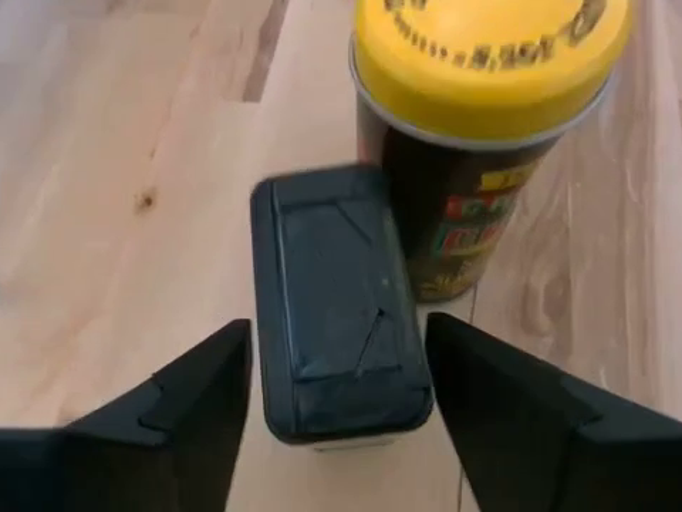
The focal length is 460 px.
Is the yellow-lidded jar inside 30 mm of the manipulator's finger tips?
No
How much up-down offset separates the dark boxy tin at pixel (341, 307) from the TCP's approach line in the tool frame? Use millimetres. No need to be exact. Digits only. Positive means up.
+15
